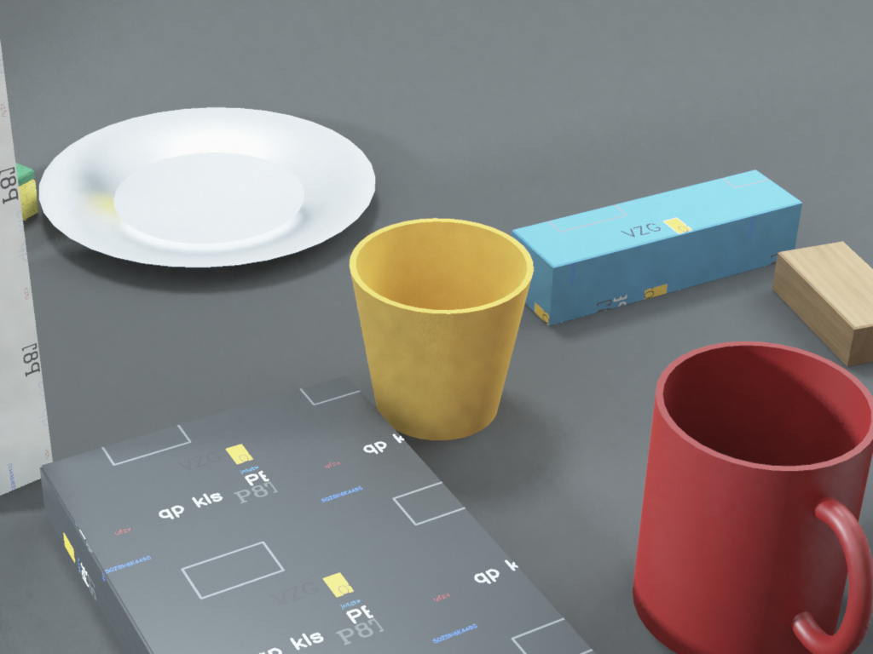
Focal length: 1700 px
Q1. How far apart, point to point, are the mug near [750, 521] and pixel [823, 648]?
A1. 6.3 cm

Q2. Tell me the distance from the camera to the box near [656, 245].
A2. 95.1 cm

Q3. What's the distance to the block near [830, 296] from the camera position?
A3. 92.8 cm

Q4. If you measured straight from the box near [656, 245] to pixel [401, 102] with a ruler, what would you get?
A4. 29.1 cm

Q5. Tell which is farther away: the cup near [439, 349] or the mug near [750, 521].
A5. The cup

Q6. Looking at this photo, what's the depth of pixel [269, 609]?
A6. 70.6 cm

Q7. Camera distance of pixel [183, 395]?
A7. 88.0 cm

